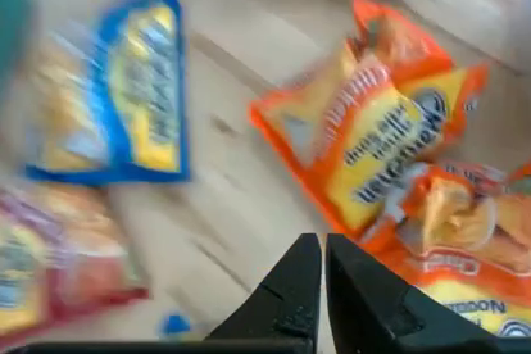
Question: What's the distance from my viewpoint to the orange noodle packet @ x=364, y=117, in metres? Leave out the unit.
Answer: 0.246

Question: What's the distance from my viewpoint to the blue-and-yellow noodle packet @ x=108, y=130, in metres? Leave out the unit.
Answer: 0.306

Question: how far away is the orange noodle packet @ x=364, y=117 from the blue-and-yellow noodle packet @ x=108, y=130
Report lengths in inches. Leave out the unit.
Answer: 7.4

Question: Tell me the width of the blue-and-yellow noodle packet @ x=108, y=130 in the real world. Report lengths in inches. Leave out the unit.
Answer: 4.1

